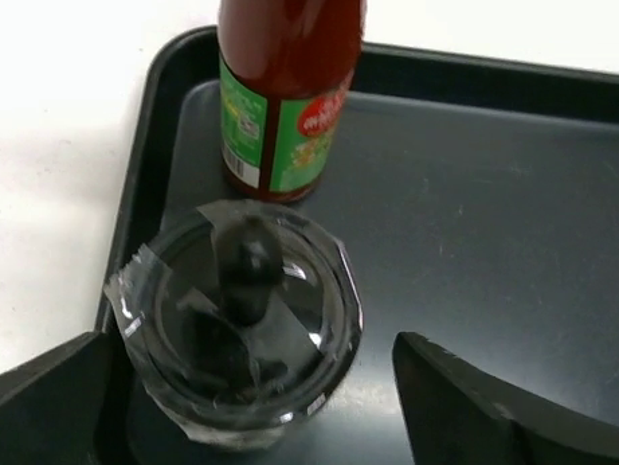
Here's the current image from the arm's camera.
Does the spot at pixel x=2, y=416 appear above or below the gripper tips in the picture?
below

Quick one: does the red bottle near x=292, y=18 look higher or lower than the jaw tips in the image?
higher

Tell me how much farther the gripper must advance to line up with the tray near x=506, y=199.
13.0 centimetres

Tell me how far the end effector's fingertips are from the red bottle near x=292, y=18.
10.0 centimetres

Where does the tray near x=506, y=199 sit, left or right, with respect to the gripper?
right

